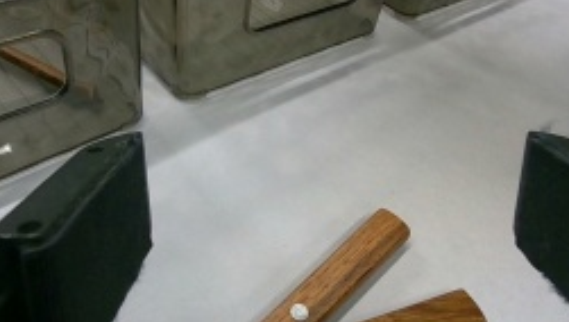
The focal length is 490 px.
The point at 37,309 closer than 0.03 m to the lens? No.
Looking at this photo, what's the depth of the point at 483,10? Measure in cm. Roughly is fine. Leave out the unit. 38
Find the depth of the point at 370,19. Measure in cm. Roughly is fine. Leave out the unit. 31
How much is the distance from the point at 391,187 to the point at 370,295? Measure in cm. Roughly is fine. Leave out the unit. 6
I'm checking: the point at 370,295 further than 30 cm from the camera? No.
